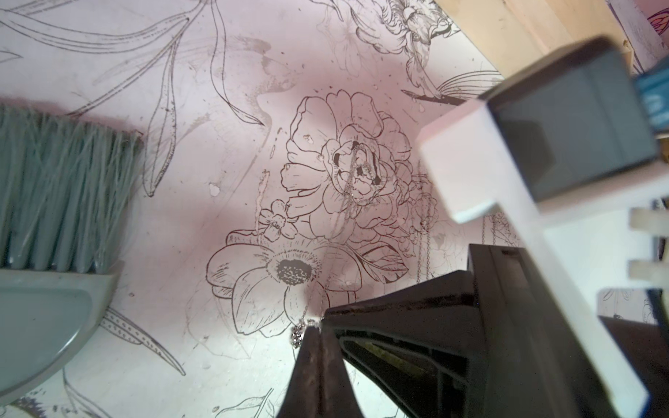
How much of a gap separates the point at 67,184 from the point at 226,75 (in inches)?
3.59

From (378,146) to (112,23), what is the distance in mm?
168

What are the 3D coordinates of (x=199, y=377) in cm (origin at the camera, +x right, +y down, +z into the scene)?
(-7.1, 8.3, 12.8)

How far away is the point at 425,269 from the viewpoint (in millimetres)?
205

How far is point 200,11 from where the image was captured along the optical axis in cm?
13.4

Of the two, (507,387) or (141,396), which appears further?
(141,396)

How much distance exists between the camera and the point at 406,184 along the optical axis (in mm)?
200

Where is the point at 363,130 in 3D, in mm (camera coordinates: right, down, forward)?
(21, -55, 183)

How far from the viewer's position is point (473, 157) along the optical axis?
6.9 centimetres

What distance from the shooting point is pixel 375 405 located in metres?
0.18

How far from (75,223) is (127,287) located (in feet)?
0.11

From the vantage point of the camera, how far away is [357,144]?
180 mm

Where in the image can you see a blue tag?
(662, 97)

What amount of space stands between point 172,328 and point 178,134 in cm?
9.5

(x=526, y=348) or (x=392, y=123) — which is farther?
(x=392, y=123)

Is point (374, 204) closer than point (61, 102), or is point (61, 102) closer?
point (61, 102)

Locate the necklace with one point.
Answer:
(297, 331)

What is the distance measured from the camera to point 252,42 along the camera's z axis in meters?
0.15

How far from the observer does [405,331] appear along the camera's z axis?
0.351 ft
